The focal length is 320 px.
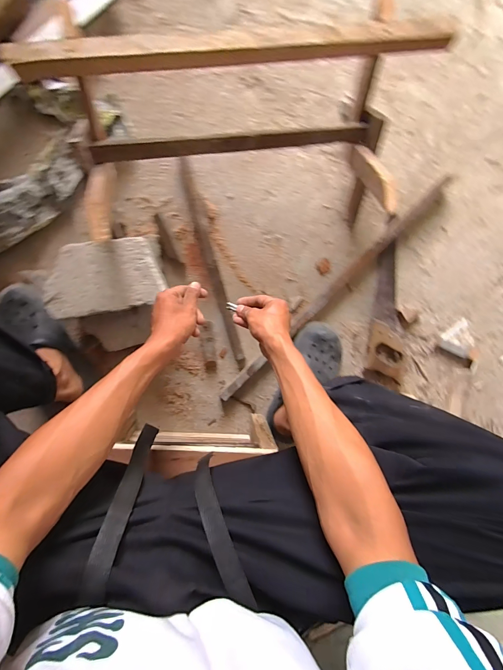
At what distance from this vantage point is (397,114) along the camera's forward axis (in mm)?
744

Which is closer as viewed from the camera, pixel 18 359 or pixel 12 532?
pixel 12 532

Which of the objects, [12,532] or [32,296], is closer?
[12,532]

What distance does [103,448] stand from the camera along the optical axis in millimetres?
357

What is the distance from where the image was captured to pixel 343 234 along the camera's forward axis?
2.429 ft

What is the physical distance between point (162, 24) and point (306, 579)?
99.2 cm

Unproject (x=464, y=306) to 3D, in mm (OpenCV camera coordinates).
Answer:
(509, -65, 791)

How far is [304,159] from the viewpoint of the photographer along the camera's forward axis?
0.722 metres

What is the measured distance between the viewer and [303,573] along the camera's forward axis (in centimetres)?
33.4

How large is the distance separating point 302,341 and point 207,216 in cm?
33.8

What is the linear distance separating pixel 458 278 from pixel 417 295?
0.109 m

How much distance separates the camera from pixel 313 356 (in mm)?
687

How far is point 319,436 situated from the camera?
14.10 inches

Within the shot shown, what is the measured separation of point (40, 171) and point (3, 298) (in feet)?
0.876

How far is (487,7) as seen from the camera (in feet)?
2.427

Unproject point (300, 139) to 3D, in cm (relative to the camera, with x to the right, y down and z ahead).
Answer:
(8.9, -35.5, 61.3)

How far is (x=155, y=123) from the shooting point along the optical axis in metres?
0.683

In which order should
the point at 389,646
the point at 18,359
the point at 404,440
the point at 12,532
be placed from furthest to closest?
the point at 18,359, the point at 404,440, the point at 12,532, the point at 389,646

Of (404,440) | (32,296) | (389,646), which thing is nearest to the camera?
(389,646)

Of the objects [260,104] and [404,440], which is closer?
[404,440]

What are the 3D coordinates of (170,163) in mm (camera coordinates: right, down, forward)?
(-169, -355, 690)

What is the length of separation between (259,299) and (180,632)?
0.433m

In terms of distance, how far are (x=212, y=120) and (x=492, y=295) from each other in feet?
2.480
